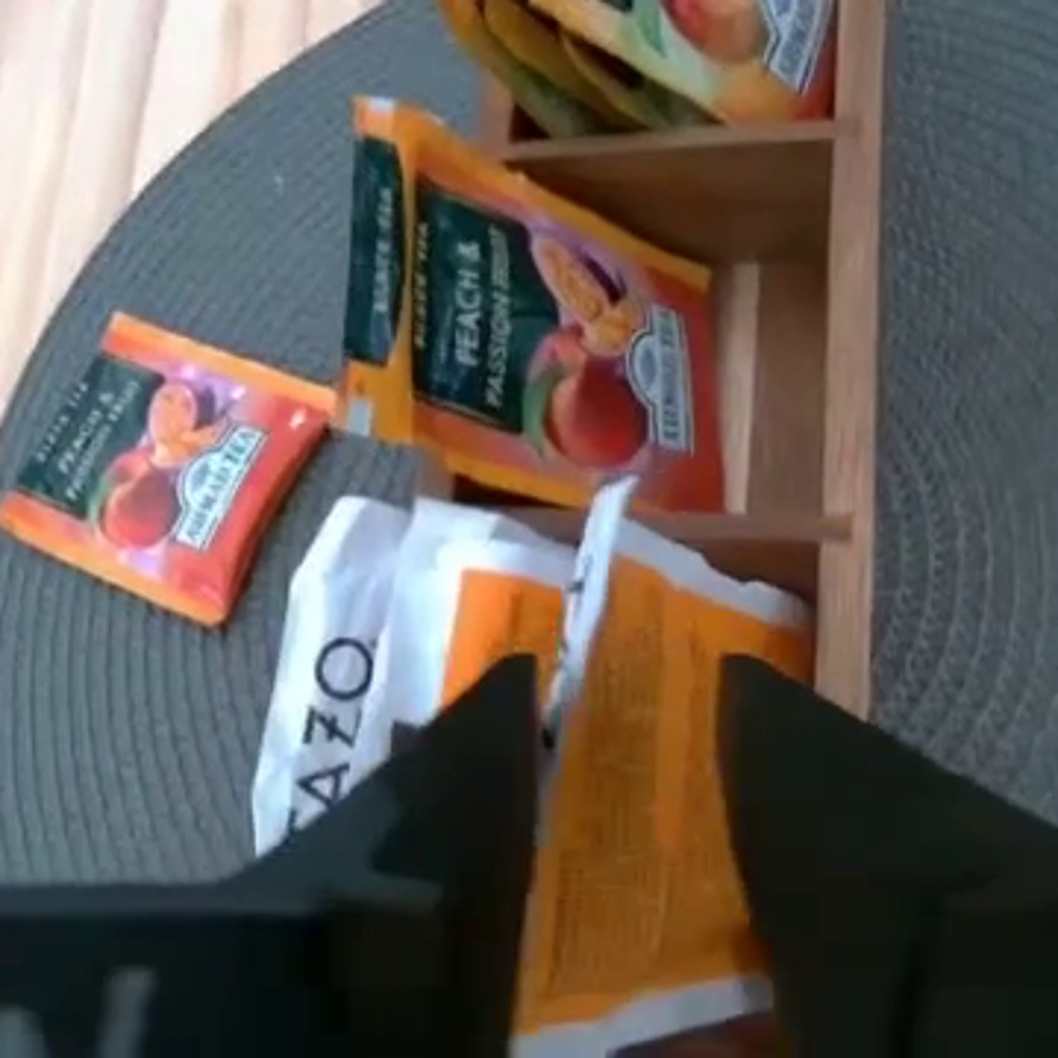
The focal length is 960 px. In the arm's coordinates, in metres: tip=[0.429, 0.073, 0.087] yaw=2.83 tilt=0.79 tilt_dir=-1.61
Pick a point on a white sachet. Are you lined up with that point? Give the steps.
White sachet: pixel (333, 706)
Going straight down, the gripper lands at: (716, 802)
Offset right in the image ≈ -0.049 m
Offset up in the image ≈ 0.007 m
Image right, in the arm's axes = (cos(yaw), sin(yaw)) = (cos(2.83), sin(2.83)) = (-0.952, 0.307)
Image up, in the arm's axes = (-sin(yaw), cos(yaw)) = (-0.307, -0.952)
Move = offset right × image right + offset up × image up = -0.049 × (-0.952, 0.307) + 0.007 × (-0.307, -0.952) = (0.044, -0.022) m
New position = tip + move = (0.429, 0.073) + (0.044, -0.022) = (0.473, 0.051) m
Distance to move = √(0.044² + (-0.022)²) = 0.049 m
Lined up (within 0.02 m)? 0.049 ≥ 0.02, so no
